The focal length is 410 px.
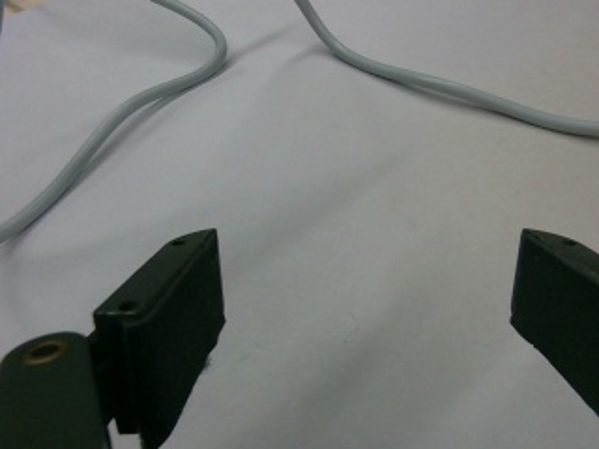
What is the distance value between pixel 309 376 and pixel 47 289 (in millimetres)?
128

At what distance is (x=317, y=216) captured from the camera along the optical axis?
0.195 metres

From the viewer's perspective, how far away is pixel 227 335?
16.9 centimetres

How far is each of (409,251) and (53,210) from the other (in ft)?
0.596

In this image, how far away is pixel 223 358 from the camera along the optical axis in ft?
0.541

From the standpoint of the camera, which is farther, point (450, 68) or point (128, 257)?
point (450, 68)

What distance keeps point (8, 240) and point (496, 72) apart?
280mm

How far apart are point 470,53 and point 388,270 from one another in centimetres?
16.1

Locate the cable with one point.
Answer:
(128, 103)

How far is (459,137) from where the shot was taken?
0.208 m

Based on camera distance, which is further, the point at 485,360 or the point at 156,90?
the point at 156,90

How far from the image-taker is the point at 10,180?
23.7 centimetres

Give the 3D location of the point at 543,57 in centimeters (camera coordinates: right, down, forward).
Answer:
(14.9, -10.2, 23.3)

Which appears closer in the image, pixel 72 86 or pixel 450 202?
pixel 450 202

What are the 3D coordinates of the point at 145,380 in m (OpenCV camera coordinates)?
(-0.026, 0.026, 0.070)

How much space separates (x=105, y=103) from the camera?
26.3cm

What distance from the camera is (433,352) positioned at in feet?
0.501

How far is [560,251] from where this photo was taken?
0.248 ft
